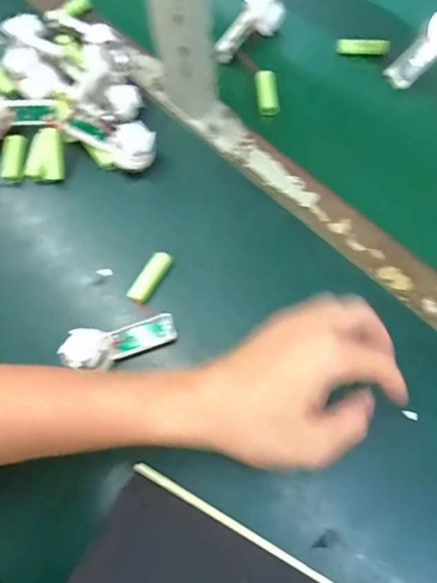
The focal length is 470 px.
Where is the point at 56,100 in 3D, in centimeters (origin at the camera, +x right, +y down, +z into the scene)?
(-17.0, -19.9, 48.9)

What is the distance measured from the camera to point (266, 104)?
1.645 feet

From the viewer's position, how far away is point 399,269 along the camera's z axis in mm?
426

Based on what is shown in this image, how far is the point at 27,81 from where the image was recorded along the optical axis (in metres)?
0.49

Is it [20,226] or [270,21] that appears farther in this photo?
[270,21]

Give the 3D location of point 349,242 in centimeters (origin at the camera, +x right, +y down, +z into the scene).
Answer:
(12.3, -4.6, 43.9)

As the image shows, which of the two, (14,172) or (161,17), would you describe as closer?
(161,17)

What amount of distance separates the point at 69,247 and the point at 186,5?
0.24 meters

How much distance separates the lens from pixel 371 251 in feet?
1.43

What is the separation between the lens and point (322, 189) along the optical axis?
0.47m

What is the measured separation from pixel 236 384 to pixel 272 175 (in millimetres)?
261

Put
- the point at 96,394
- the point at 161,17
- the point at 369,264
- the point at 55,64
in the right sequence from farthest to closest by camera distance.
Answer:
the point at 55,64, the point at 369,264, the point at 161,17, the point at 96,394

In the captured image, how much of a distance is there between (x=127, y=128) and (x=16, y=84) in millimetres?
149

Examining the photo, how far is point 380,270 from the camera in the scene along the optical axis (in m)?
0.43

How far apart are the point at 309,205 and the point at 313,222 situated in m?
0.02

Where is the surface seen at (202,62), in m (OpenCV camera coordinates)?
(-0.016, -0.221, 0.450)

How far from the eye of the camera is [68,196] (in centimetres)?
47.2

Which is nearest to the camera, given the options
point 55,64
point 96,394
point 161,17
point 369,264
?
point 96,394

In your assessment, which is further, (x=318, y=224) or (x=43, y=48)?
(x=43, y=48)

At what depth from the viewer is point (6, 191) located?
18.76 inches

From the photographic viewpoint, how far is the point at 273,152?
1.587ft

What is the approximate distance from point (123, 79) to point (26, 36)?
0.403 feet

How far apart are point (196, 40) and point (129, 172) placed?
13.8cm
